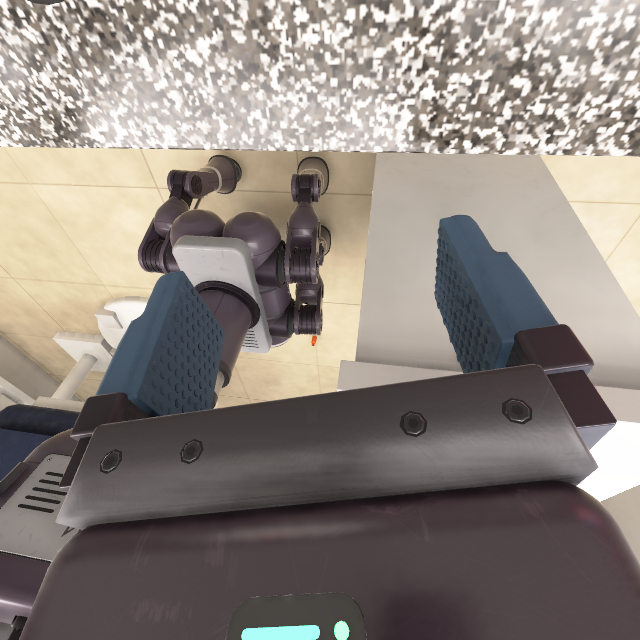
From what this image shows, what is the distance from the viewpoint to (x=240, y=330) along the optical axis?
2.814 feet

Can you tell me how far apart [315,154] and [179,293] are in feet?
3.964

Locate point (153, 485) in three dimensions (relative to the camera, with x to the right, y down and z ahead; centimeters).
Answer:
(-3.1, 3.1, 6.4)

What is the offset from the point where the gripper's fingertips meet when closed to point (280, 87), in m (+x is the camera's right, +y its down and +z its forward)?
(-0.029, -0.164, 0.126)

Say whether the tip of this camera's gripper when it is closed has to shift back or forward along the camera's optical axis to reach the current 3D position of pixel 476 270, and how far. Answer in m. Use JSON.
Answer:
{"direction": "back", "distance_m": 0.039}

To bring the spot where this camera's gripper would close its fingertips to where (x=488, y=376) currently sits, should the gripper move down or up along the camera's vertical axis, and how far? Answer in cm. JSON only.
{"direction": "down", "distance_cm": 2.5}

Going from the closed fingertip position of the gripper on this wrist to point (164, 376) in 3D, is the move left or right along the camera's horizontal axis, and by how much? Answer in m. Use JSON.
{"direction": "left", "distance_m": 0.045}

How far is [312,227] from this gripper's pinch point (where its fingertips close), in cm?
80.0

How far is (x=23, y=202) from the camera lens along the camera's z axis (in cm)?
154.8

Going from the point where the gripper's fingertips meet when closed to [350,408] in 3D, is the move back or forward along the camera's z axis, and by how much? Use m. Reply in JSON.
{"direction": "back", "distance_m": 0.065}

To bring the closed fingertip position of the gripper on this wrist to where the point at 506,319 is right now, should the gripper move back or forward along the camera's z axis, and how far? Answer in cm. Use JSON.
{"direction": "back", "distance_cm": 5.1}

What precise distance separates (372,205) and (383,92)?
0.553 m

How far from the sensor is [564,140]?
25.4cm

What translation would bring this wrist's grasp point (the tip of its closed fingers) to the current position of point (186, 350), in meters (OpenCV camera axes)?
(-0.044, 0.024, -0.016)

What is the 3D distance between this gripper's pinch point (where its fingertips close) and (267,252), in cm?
75.1

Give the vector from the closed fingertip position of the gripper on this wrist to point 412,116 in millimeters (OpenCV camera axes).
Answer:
(72, -142, 127)

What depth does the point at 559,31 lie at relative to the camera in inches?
8.29

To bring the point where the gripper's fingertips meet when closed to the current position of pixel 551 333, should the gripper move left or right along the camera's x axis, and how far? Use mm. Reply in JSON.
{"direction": "right", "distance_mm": 51}

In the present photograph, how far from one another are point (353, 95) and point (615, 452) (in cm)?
56.1

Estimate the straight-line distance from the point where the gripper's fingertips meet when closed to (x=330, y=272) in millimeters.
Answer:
1468
